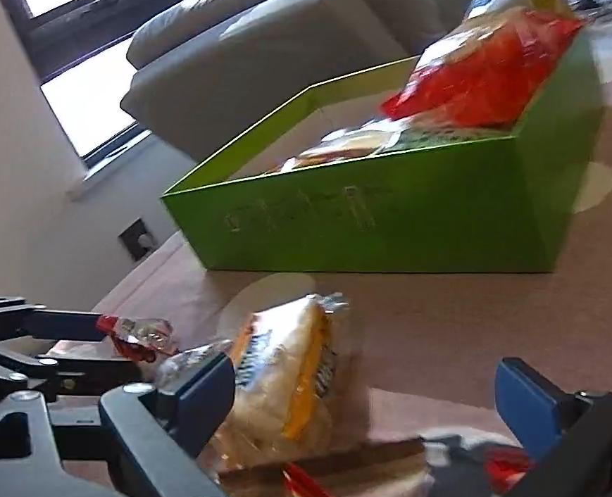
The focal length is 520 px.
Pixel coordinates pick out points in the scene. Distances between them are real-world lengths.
distance from point (586, 262) to point (424, 165) is roughly 0.083 m
Relative to point (424, 165), point (60, 119) is further back by 0.997 m.
The distance from the camera to point (543, 50) comes out to 0.238 m.
